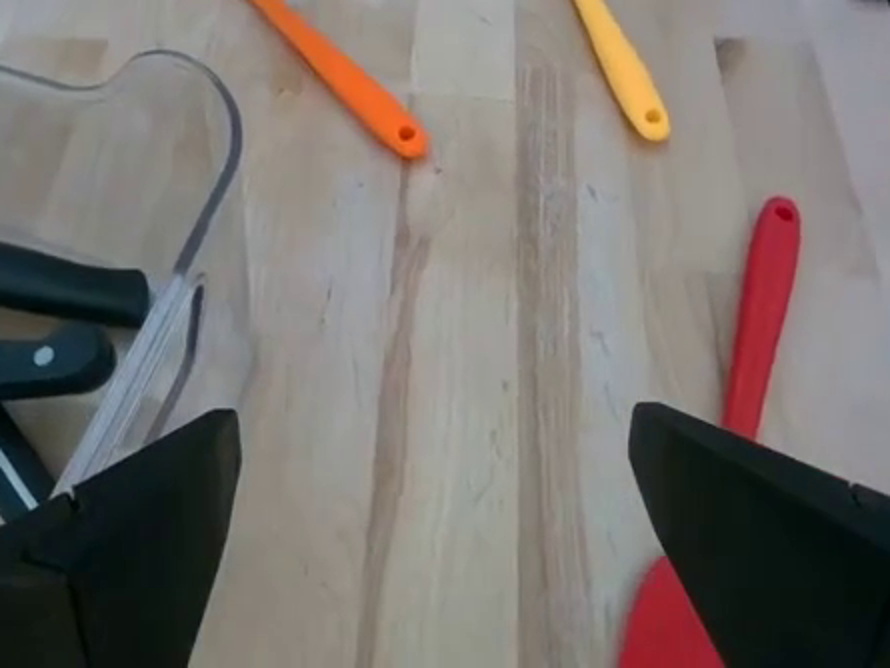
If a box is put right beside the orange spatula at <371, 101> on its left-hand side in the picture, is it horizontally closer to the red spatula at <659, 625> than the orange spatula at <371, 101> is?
No.
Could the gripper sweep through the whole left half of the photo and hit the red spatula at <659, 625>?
No.
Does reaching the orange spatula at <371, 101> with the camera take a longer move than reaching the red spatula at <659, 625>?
Yes.
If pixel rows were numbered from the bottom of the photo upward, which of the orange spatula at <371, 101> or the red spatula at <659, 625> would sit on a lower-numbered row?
The red spatula.
